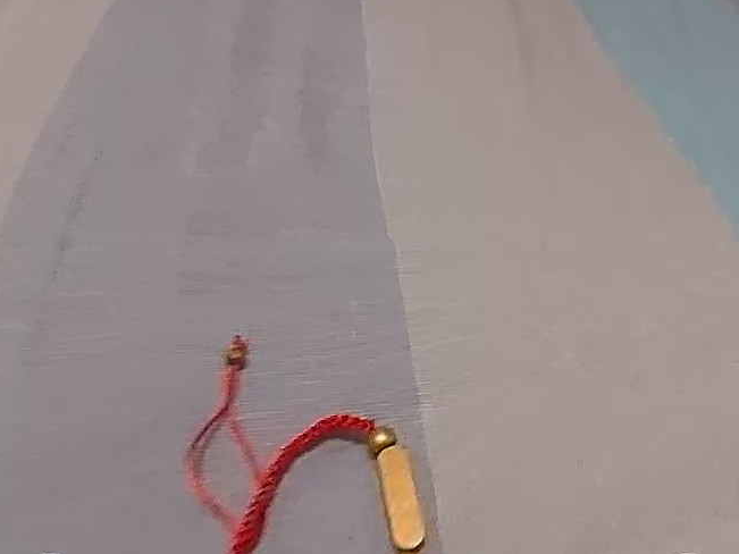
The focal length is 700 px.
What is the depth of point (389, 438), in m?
0.194
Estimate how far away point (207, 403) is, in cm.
20.1
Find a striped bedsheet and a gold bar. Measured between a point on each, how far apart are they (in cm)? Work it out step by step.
Striped bedsheet: at (120, 70), depth ≈ 29.8 cm
Gold bar: at (392, 460), depth ≈ 19.1 cm
Offset across the image ≈ 21.2 cm
Depth offset = 29.8 − 19.1 = 10.7 cm
Straight-line distance = √(offset across the image² + depth offset²) = √(21.2² + 10.7²) = 23.7 cm
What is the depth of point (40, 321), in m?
0.212
